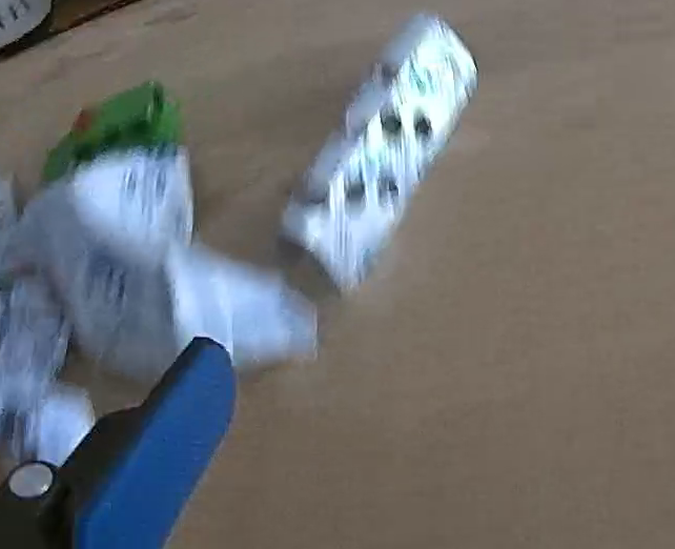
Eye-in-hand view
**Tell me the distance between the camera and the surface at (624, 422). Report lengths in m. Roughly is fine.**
0.15 m

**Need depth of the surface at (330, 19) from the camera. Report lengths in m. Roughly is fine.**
0.31 m

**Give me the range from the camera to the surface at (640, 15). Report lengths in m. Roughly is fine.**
0.24 m

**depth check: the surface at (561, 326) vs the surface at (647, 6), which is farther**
The surface at (647, 6)

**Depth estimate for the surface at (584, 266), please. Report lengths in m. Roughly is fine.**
0.18 m

